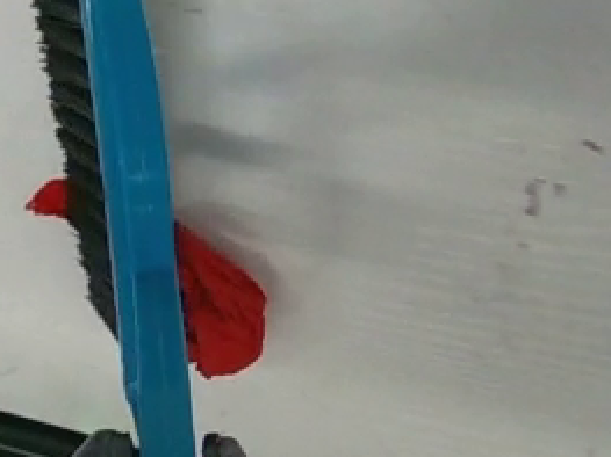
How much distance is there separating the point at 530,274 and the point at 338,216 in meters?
0.045

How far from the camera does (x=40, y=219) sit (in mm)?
255

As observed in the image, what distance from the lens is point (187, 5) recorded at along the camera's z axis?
8.47 inches

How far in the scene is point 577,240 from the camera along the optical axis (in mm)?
221

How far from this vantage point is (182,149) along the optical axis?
23.3 cm

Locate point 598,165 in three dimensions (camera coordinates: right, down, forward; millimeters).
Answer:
(58, -12, 212)

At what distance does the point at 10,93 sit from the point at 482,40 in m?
0.109

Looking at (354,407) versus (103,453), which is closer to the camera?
(103,453)

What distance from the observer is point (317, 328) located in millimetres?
251

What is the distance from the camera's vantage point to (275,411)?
0.269 meters

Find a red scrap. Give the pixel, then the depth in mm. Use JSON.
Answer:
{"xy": [221, 295], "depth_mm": 236}

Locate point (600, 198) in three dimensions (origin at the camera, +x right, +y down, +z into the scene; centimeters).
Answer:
(6.0, -0.6, 21.6)

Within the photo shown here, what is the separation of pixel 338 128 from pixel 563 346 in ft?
0.239

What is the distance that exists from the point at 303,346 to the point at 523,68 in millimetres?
90

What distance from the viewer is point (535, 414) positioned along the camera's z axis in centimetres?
24.8

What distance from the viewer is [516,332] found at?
23.7 centimetres

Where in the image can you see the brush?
(119,163)

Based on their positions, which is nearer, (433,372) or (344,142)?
(344,142)
